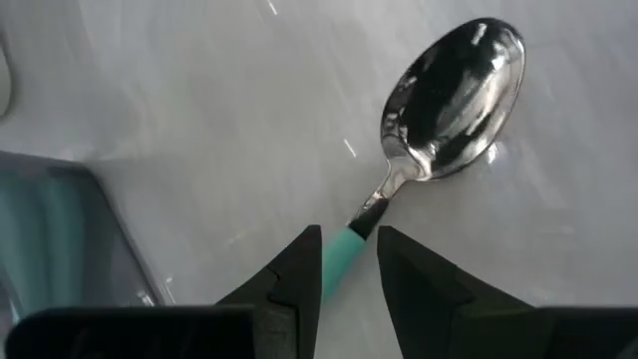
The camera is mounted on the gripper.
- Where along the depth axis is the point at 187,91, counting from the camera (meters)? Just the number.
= 0.155
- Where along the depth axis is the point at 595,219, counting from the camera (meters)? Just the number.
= 0.107
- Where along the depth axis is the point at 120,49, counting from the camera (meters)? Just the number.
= 0.166
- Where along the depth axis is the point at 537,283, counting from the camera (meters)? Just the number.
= 0.113
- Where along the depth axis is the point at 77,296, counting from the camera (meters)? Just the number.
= 0.166
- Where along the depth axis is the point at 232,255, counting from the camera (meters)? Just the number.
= 0.150
